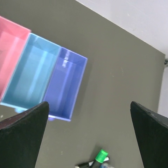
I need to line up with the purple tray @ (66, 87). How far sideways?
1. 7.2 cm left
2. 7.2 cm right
1. 7.2 cm left
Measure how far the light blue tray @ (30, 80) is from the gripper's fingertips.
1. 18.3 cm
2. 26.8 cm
2. 26.8 cm
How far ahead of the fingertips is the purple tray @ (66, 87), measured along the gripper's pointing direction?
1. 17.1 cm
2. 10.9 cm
1. 17.1 cm
